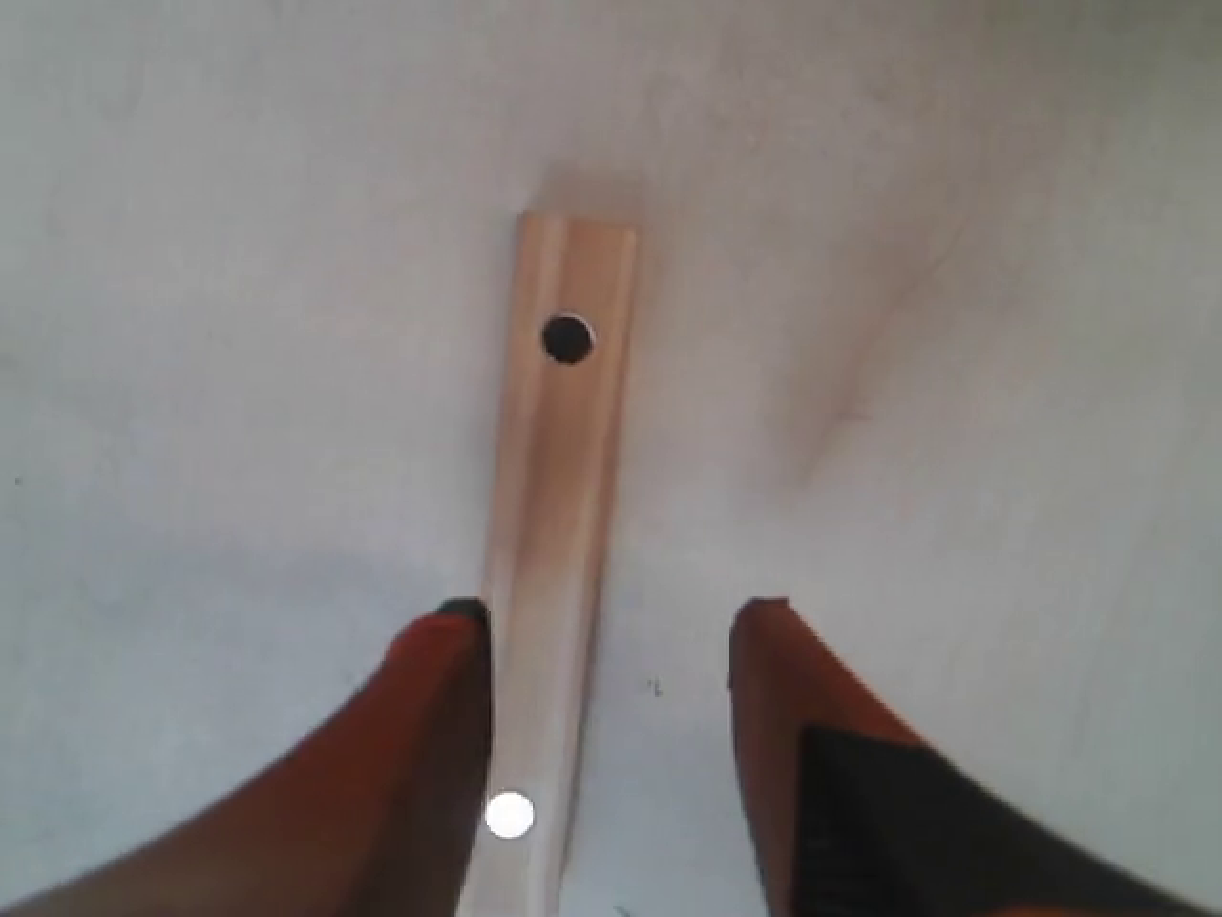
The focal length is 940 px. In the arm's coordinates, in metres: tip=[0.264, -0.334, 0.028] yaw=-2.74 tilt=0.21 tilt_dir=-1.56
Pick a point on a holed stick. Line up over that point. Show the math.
Holed stick: at (564, 461)
Where the gripper would land: (602, 580)
Offset right in the picture ≈ -0.005 m
Offset up in the picture ≈ 0.021 m
Picture right, in the arm's axes = (cos(yaw), sin(yaw)) = (cos(-2.74), sin(-2.74)) = (-0.920, -0.391)
Picture up, in the arm's axes = (-sin(yaw), cos(yaw)) = (0.391, -0.920)
Move = offset right * picture right + offset up * picture up = -0.005 * (-0.920, -0.391) + 0.021 * (0.391, -0.920) = (0.013, -0.017) m
New position = tip + move = (0.264, -0.334) + (0.013, -0.017) = (0.277, -0.351) m
Length of the move = sqrt(0.013^2 + (-0.017)^2) = 0.021 m
Lined up before the move (within 0.02 m)? 0.021 >= 0.02, so no
